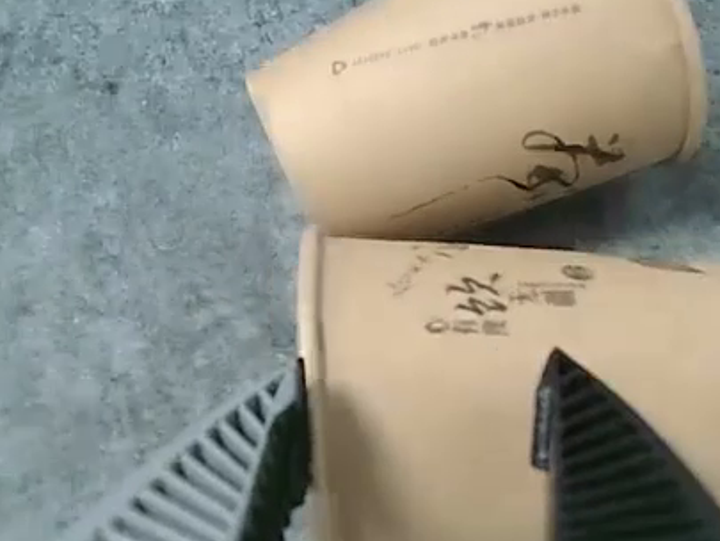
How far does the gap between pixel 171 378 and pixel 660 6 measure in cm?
13.4

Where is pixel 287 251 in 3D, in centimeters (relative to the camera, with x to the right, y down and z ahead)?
(-1.8, -0.5, 20.1)

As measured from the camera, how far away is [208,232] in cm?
20.6

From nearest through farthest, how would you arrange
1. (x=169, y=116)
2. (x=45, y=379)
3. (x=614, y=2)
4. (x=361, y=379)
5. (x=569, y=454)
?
(x=569, y=454) → (x=361, y=379) → (x=614, y=2) → (x=45, y=379) → (x=169, y=116)

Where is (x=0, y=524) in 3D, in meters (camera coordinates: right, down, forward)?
(-0.078, 0.055, 0.178)

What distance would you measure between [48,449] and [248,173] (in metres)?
0.083

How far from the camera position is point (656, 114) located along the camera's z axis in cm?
16.8

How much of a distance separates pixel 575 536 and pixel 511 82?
0.337 ft

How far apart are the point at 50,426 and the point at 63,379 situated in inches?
0.44

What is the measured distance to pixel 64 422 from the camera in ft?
0.615

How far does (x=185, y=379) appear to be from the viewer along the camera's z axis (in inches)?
7.45

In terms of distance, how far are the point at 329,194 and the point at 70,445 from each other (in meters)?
0.082

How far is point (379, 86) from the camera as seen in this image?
169 millimetres

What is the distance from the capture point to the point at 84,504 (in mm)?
178

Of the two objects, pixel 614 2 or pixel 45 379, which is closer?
pixel 614 2

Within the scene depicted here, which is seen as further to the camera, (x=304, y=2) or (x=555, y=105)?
(x=304, y=2)

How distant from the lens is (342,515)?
13.0cm

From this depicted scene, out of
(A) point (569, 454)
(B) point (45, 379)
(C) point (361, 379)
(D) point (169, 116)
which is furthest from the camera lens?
(D) point (169, 116)

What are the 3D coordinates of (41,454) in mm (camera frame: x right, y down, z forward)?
(-72, 42, 185)

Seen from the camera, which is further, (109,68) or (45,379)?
(109,68)

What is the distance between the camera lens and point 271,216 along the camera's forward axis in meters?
0.206

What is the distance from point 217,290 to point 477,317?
83 millimetres

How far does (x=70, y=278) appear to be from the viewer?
0.204 m
